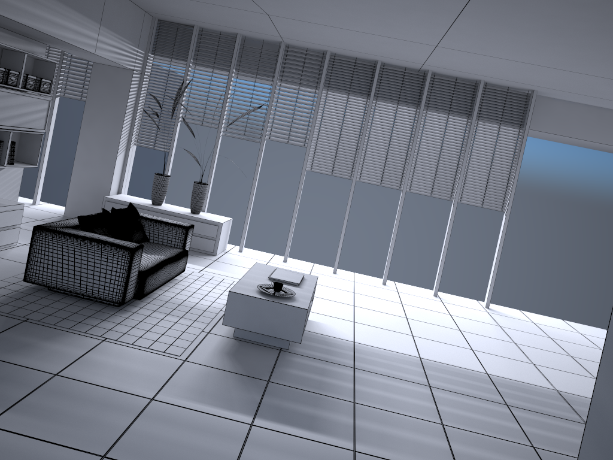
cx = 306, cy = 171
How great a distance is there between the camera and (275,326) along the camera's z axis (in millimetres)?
4190

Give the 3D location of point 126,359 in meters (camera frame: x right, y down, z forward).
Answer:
(-1.21, 1.26, 3.52)

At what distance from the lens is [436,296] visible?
24.1 ft

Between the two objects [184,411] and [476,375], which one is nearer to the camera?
[184,411]

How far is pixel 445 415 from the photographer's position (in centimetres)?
368

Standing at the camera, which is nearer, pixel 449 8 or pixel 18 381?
pixel 18 381

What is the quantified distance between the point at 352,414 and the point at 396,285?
13.8 feet

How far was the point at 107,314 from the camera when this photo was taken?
4.23 metres

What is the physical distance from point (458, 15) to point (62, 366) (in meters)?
4.09

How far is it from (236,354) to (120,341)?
0.84m

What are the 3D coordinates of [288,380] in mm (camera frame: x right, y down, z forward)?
(-129, 1475, 3729)

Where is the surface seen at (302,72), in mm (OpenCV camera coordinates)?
(-64, -1421, 7570)

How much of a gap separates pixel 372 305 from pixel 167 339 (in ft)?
9.38

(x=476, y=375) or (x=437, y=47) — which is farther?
(x=437, y=47)

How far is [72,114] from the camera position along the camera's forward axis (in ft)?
47.9

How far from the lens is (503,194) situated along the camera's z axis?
7358mm

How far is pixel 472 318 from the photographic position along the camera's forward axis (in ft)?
21.5

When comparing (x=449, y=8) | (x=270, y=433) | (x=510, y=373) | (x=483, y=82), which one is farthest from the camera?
(x=483, y=82)

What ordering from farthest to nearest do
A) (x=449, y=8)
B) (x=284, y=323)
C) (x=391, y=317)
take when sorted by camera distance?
(x=391, y=317) > (x=449, y=8) > (x=284, y=323)

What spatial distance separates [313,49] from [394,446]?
5.59m

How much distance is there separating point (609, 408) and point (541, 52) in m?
4.80

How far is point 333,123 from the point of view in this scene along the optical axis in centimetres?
753

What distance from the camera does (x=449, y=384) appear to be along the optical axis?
426cm
